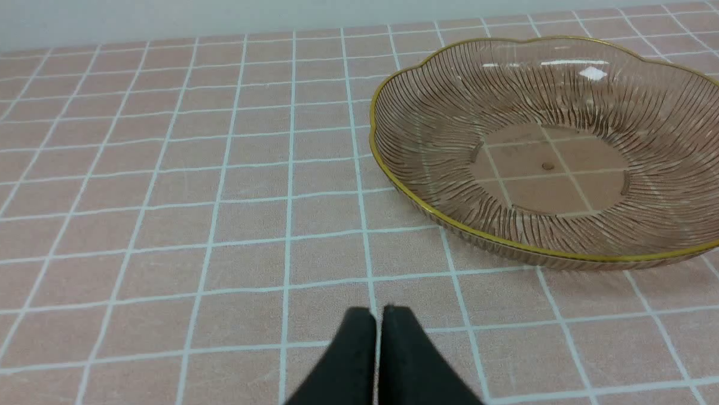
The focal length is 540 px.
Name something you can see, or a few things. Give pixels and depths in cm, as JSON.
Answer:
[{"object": "plate", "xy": [669, 127], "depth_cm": 38.4}]

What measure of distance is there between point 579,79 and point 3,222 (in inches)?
16.55

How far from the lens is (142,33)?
55.6 cm

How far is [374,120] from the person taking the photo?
36.4 centimetres

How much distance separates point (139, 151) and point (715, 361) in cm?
38.5

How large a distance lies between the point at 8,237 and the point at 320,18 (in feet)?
1.163

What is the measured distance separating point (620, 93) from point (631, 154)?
0.058m

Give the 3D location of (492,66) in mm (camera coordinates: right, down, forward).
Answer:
(105, -107, 427)

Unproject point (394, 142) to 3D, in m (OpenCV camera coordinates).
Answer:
(0.024, -0.042, 0.376)

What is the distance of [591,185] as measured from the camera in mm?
357

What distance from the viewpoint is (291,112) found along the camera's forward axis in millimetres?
442

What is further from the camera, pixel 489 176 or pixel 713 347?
pixel 489 176

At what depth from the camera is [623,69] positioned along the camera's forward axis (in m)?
0.409

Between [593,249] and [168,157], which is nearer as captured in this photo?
[593,249]

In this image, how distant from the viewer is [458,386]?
82mm

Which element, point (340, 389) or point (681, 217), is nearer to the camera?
point (340, 389)

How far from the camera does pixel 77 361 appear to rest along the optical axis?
270mm

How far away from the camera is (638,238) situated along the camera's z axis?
314 millimetres
